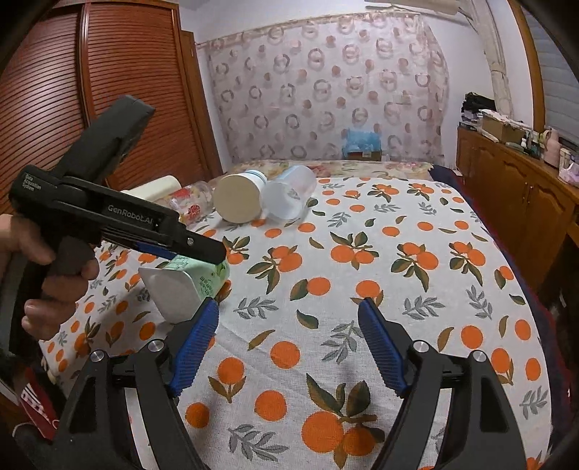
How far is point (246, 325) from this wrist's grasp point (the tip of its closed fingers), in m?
0.060

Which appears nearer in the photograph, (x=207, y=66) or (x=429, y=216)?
(x=429, y=216)

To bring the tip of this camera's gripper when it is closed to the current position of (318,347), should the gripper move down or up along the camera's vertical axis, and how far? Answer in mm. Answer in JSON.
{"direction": "down", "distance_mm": 36}

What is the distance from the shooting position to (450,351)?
11.4 centimetres

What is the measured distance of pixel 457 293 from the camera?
15.1 cm

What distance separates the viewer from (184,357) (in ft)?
0.227

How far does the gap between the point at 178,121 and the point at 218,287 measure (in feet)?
4.314

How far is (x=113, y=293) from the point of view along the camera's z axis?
22.3 cm

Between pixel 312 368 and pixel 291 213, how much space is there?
213mm

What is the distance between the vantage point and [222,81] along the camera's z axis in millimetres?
1786

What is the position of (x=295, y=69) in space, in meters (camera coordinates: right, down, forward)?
(0.068, -1.608, 1.598)

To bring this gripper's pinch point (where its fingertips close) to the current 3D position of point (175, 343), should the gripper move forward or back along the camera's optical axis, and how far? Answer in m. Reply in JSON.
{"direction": "back", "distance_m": 0.054}

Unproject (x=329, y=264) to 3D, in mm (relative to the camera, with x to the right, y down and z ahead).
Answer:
(40, 20, 212)

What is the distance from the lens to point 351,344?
0.141 m

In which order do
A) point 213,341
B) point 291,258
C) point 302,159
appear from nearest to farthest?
point 213,341 → point 291,258 → point 302,159

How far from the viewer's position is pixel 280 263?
0.225 m

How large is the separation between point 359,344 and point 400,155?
2.137m

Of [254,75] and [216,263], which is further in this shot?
[254,75]

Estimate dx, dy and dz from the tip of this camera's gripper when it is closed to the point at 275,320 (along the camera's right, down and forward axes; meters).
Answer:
(-0.011, 0.024, 0.040)

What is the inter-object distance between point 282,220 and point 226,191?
0.085 m

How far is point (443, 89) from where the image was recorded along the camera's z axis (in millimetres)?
1262

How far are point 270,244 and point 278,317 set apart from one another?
104 millimetres

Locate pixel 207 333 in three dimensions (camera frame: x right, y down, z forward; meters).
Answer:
(-0.039, 0.044, 0.097)

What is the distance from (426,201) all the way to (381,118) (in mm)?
1880

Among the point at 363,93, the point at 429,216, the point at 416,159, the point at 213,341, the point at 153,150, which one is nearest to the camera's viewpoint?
the point at 213,341

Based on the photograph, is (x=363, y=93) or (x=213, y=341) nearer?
(x=213, y=341)

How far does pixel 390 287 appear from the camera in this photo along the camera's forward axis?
17.5 centimetres
